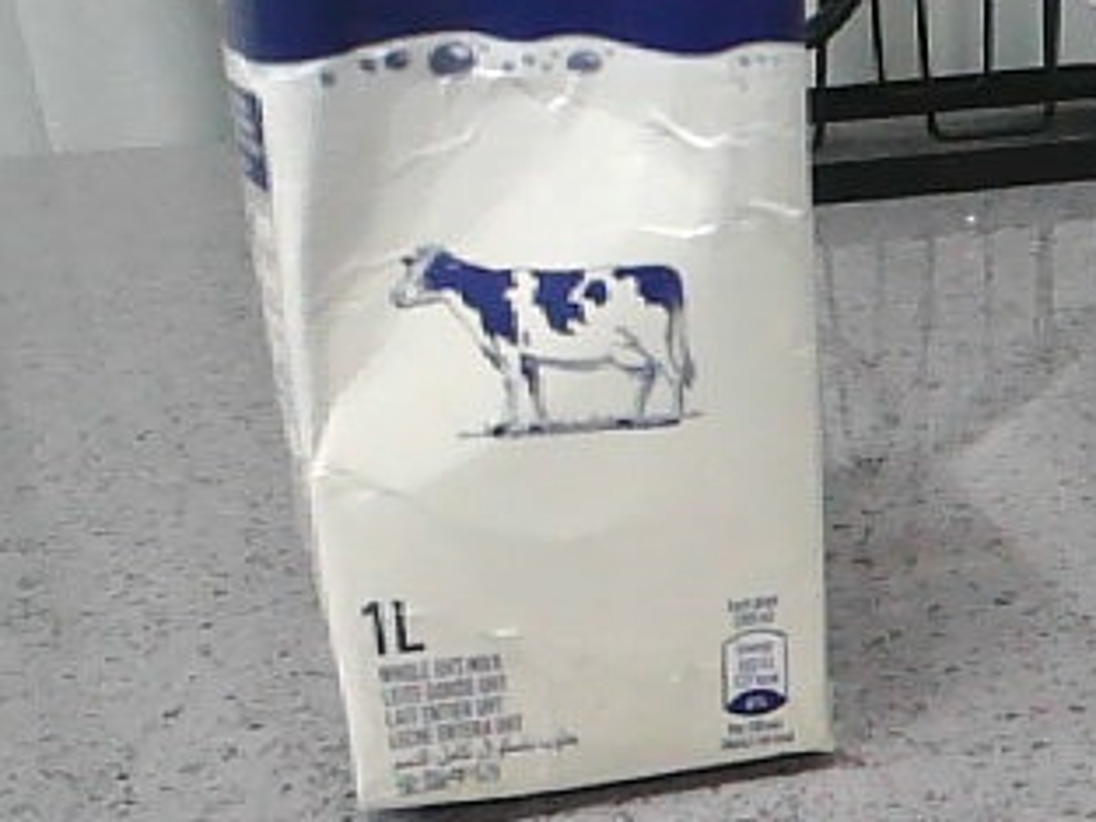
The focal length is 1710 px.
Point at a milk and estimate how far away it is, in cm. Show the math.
Position in the image: (516, 68)
Opposite edges: (268, 326), (810, 306)
Apparent size = sqrt((810 - 268)^2 + (326 - 306)^2) = 542 px
Actual size: about 7.4 cm
Depth = focal length * actual size / apparent size = 1710 * 7.4 / 542 = 23.3 cm
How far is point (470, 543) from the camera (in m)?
0.244
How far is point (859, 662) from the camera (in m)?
0.303
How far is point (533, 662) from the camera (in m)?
0.254
